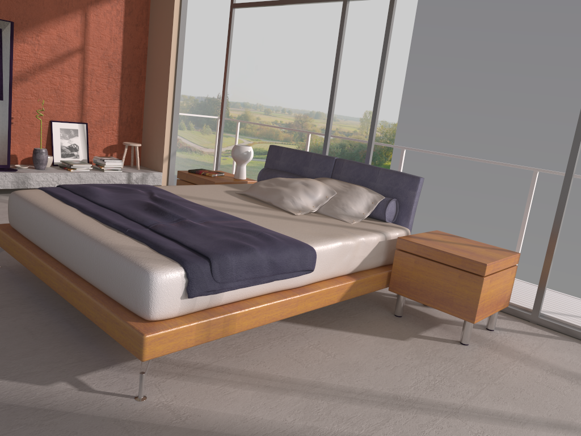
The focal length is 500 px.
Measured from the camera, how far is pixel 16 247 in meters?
3.14

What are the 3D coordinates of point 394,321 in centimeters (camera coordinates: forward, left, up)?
(344, -71, -70)

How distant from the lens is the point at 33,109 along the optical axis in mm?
6016

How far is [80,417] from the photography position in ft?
6.69

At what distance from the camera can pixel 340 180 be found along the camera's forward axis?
417 cm

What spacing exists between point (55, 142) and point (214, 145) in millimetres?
17430

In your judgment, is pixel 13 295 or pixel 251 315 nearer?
pixel 251 315

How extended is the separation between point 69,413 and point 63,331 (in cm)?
77

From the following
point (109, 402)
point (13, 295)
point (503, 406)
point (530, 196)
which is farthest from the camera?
point (530, 196)

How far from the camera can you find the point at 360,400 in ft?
7.94

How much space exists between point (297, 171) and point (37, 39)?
3648 millimetres

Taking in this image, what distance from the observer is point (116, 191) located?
3603mm

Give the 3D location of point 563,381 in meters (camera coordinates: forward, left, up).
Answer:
(2.87, -1.56, -0.94)

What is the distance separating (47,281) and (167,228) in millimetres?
755

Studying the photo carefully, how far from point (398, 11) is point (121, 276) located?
23609mm

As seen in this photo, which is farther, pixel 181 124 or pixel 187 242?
pixel 181 124

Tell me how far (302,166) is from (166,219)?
1.95 meters

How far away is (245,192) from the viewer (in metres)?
4.16

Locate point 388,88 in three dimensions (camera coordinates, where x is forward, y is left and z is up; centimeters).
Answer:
(2379, -465, 613)

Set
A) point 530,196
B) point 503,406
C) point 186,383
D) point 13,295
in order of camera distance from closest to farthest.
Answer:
point 186,383 → point 503,406 → point 13,295 → point 530,196

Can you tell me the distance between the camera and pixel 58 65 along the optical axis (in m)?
6.10

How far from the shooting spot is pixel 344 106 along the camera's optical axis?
23.7 metres
